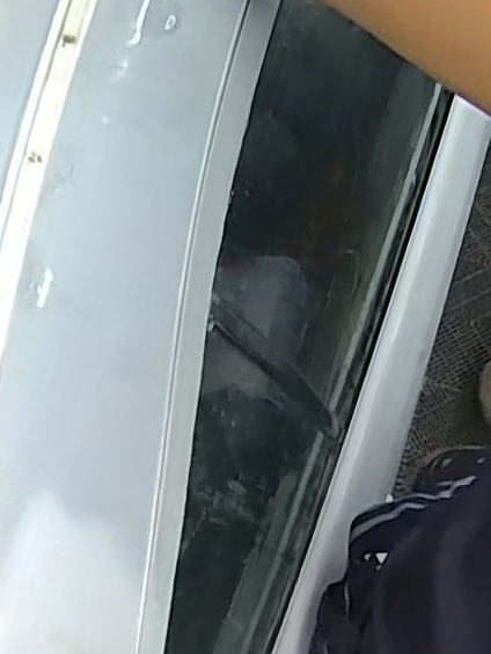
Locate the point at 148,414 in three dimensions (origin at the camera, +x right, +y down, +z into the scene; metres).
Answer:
(-0.057, 0.056, 0.384)

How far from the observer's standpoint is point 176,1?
1.313 ft

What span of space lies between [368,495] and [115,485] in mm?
433

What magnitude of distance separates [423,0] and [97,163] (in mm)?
195

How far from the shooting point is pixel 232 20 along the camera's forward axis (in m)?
0.420

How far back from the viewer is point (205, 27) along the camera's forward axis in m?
0.408

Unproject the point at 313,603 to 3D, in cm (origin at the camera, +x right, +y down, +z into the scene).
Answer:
(7.6, 31.2, 68.1)

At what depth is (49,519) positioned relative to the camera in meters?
0.352

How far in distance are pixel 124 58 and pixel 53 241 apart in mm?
110

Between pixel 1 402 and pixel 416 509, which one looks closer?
pixel 1 402

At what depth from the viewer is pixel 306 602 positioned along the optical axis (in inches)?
26.84

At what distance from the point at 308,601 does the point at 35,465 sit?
445mm

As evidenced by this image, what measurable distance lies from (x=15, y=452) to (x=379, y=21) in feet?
1.028

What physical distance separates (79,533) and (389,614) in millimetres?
220

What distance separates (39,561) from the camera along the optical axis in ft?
1.144

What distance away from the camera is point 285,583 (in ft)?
2.006

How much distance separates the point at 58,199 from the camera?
36.0 cm

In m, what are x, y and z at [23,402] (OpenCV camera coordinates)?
(-0.119, 0.044, 0.350)

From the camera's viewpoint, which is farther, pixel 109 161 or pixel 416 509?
pixel 416 509

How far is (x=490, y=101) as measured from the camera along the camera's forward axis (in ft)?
1.238
